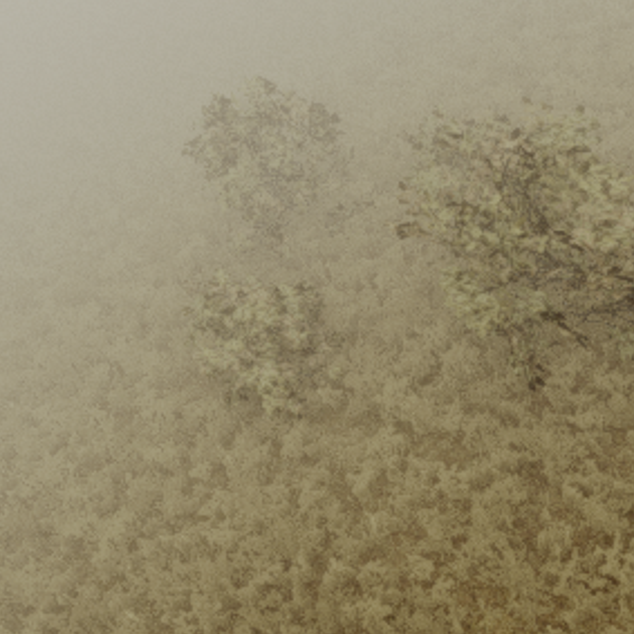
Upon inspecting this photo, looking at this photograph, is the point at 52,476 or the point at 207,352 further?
the point at 52,476

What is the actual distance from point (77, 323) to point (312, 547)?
25.1 ft

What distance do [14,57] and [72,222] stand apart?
2062 cm

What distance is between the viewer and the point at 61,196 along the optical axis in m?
19.6

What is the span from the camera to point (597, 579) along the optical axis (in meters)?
7.77

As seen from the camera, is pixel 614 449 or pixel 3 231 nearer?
pixel 614 449

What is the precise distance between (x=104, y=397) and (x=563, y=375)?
7.91 m

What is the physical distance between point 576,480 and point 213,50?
19.6m

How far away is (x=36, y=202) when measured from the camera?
64.4ft

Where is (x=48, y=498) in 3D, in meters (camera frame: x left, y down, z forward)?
(4.28, 2.83, 11.21)

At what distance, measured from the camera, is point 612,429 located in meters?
9.51

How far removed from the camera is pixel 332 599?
8933 mm

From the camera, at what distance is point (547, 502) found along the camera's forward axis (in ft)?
29.4

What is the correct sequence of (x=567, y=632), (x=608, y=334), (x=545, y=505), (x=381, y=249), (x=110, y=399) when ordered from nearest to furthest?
(x=567, y=632)
(x=545, y=505)
(x=608, y=334)
(x=110, y=399)
(x=381, y=249)

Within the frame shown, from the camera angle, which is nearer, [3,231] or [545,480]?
[545,480]

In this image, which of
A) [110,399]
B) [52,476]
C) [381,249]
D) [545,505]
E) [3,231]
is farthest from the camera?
[3,231]

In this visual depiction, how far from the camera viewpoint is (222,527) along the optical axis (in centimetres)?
981

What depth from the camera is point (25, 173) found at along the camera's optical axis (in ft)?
71.2

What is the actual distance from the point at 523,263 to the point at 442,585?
372cm

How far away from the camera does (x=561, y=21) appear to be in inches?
697

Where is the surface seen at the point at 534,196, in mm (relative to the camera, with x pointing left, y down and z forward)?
(-2674, -1546, 9130)

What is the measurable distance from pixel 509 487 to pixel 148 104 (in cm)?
1809
